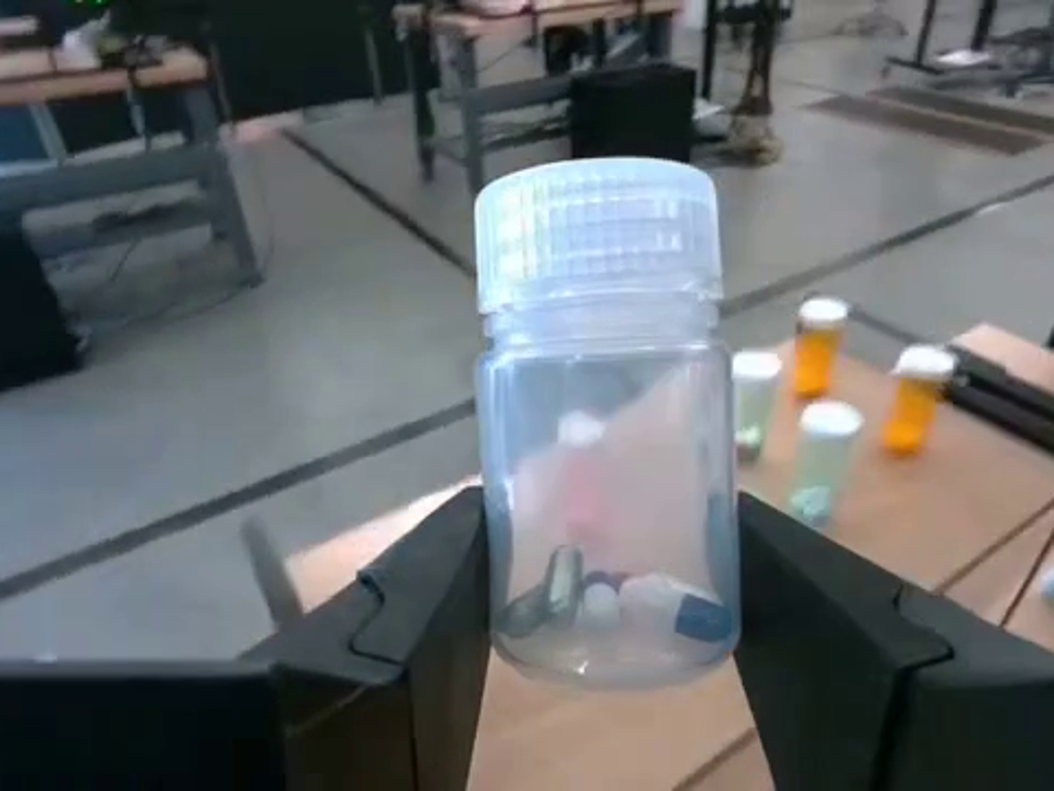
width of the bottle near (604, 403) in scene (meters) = 0.032
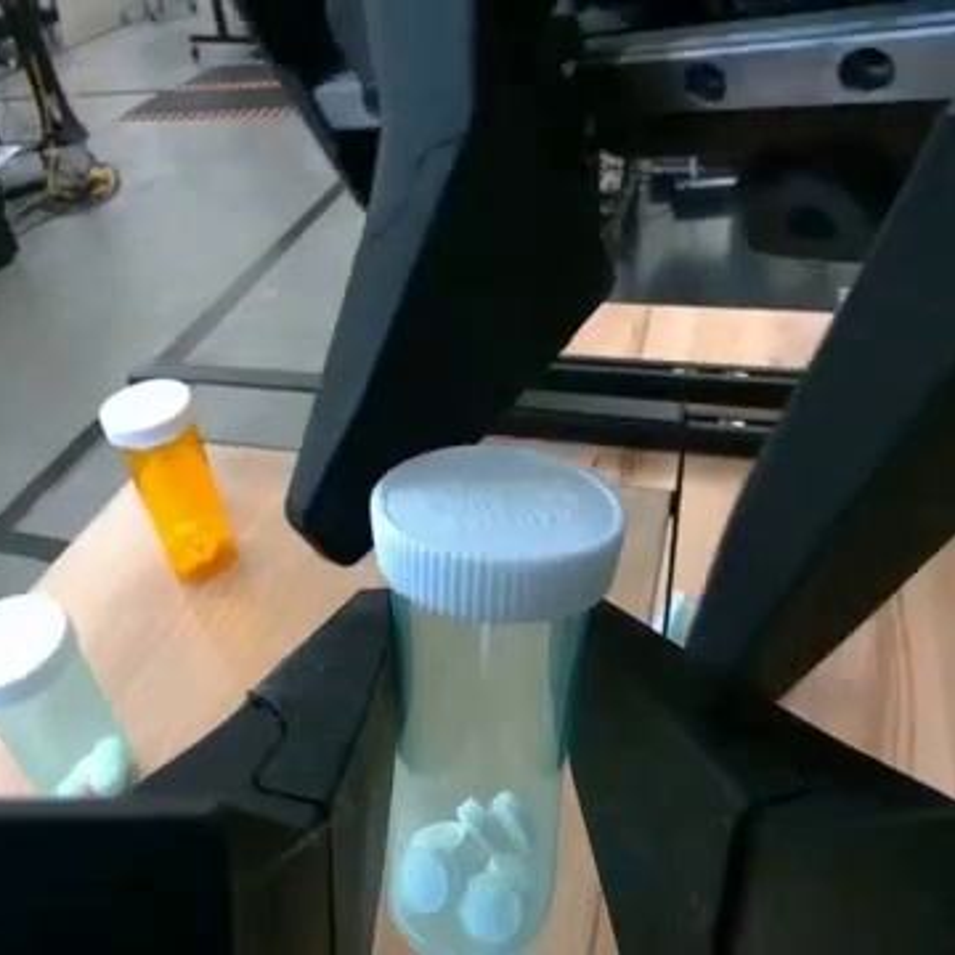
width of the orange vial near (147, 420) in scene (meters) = 0.022
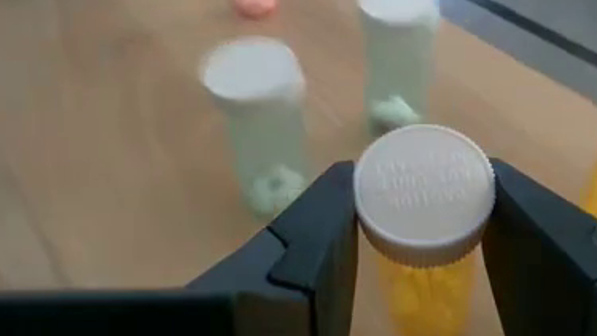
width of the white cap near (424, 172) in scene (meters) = 0.024
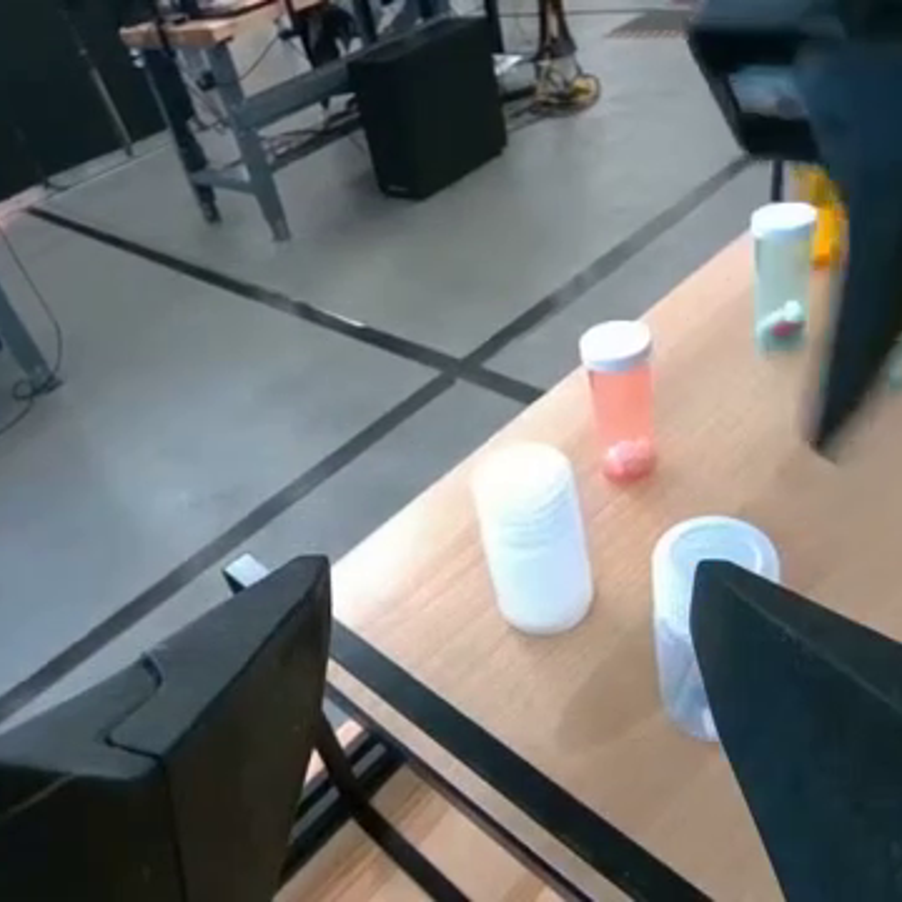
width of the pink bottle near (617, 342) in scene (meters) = 0.023
